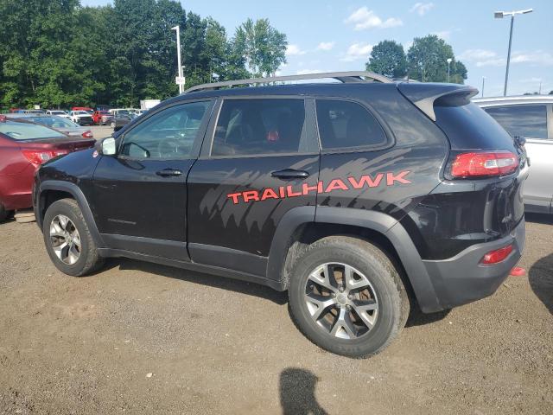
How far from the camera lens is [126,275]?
14.9ft

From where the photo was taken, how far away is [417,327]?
3.37 metres

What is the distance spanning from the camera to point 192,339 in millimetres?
3281

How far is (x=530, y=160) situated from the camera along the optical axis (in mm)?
5605

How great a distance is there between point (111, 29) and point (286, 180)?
67.3 meters

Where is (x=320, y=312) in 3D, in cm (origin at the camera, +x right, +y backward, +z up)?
(30, -305, -72)

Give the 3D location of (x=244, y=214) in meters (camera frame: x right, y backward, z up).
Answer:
(-0.23, -3.22, -0.05)

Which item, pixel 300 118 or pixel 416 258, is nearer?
pixel 416 258

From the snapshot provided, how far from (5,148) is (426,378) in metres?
6.33

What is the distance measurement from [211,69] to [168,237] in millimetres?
73132

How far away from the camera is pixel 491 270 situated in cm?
268

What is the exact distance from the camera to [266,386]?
8.96 ft

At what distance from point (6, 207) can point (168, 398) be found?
203 inches

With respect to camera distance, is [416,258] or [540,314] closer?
[416,258]

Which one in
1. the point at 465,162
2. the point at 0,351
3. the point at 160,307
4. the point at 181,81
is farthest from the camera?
the point at 181,81

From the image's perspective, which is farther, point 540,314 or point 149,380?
point 540,314

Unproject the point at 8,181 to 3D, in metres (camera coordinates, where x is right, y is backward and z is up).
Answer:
(-3.78, -6.31, 0.36)

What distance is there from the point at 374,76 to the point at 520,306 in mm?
2221

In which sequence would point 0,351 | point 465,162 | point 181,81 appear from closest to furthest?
point 465,162
point 0,351
point 181,81

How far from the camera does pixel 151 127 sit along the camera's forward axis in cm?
393

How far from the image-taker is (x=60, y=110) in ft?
158

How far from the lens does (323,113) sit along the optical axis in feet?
10.1

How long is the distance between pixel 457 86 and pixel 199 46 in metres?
73.4
